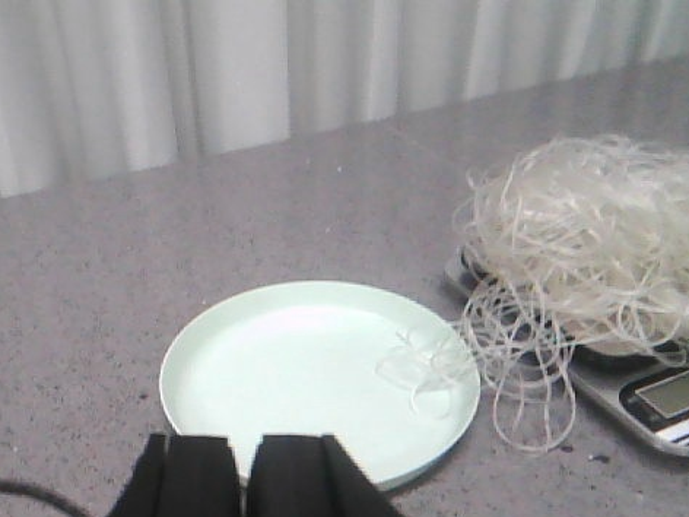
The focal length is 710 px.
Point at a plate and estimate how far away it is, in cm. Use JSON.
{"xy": [281, 358], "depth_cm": 45.7}
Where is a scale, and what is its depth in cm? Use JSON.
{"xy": [660, 402], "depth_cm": 37.6}
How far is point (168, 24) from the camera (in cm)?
68.2
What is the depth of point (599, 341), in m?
0.40
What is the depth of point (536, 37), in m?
0.85
